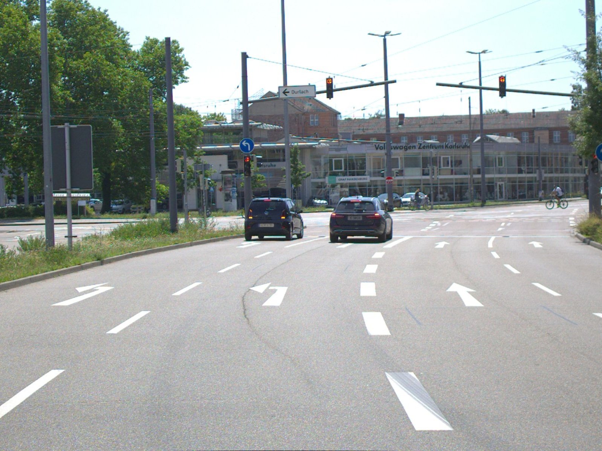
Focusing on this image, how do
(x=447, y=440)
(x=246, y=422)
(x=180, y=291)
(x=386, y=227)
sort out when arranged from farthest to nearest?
(x=386, y=227), (x=180, y=291), (x=246, y=422), (x=447, y=440)

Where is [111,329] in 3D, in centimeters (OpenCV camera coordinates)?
(-224, 122, 1526)

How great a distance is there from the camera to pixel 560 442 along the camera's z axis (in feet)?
27.0

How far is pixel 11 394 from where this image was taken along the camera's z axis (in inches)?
401

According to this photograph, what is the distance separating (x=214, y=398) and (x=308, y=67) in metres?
42.2

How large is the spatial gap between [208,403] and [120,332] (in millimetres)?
5124

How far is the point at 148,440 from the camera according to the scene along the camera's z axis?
8235 millimetres

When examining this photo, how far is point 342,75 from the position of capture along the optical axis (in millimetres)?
51395

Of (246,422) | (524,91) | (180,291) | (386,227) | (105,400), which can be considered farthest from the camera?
(524,91)

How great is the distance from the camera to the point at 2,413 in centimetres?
936

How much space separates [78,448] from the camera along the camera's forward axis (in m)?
8.01

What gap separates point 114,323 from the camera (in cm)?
1582

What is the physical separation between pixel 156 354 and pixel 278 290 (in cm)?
883

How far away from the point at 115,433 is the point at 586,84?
36146mm

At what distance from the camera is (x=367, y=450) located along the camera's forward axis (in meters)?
8.01

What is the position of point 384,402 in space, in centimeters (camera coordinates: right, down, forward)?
(64, 135, 993)

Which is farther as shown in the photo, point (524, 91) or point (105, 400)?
point (524, 91)

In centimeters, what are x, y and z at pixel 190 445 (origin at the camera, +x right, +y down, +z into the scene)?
(-69, 137, 807)

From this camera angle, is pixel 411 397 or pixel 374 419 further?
pixel 411 397

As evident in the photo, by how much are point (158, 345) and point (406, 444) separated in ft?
19.4

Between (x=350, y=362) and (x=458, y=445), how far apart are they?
426 cm

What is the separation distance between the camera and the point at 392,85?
51.6 meters

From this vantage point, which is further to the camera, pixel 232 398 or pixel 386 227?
pixel 386 227
